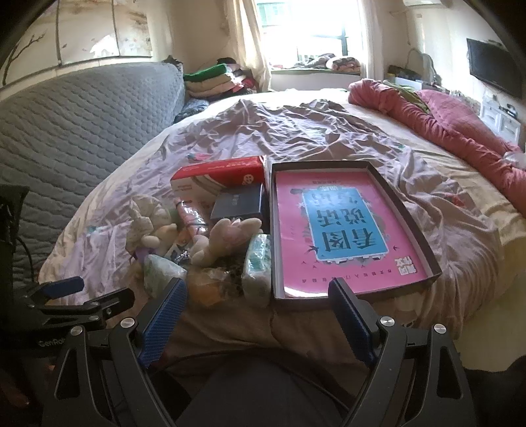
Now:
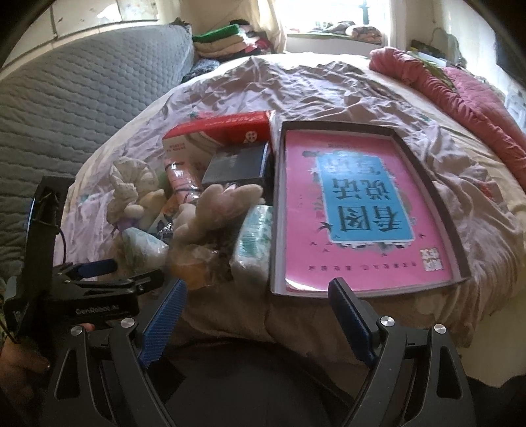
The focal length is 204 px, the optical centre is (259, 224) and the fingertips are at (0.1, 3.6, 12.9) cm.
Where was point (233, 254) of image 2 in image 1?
[243, 270]
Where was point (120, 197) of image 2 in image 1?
[138, 229]
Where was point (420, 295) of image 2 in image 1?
[398, 295]
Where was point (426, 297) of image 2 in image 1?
[404, 296]
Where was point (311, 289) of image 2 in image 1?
[306, 295]
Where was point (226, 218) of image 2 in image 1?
[234, 245]
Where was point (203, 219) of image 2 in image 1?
[216, 247]
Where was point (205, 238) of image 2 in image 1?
[217, 263]
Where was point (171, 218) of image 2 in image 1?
[183, 248]
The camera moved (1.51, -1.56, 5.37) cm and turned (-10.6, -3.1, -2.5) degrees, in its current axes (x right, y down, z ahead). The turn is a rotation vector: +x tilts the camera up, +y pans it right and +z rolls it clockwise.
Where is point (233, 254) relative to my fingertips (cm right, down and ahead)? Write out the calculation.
Same point in image 1: (243, 270)
Lens distortion: small
Corrected for the turn = (243, 270) rotated by (10.6, 3.1, 2.5) degrees = (253, 231)
Parallax in y = 231 - 254 = -23 px
Pixels from centre = 231 - 224 = 7 px
Depth = (focal length · move down - pixels from centre · move ahead) / parallax = (204 · (-1.56) - 7 · 5.37) / (-23) = (-318.24 - 37.59) / (-23) = -355.83 / (-23) = 15.5 cm
Right of the camera = (x - centre x) · depth / focal length = (233 - 259) · 15.5 / 204 = -2.0 cm
Down from the camera = (y - centre y) · depth / focal length = (254 - 224) · 15.5 / 204 = 2.3 cm
Offset = (right, down, depth) - fingertips = (-2.0, 2.3, 15.5) - (0.1, 3.6, 12.9) = (-2.1, -1.3, 2.6) cm
Would closing now pinch that exact spot? no
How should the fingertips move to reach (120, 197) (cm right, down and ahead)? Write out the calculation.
Same point in image 1: (138, 229)
Lens distortion: too large to triangulate
Depth ≈ 21.7 cm
Right of the camera ≈ -18.0 cm
Down from the camera ≈ -3.5 cm
Offset = (right, down, depth) - fingertips = (-18.0, -3.5, 21.7) - (0.1, 3.6, 12.9) = (-18.1, -7.1, 8.8) cm
Would closing now pinch that exact spot? no
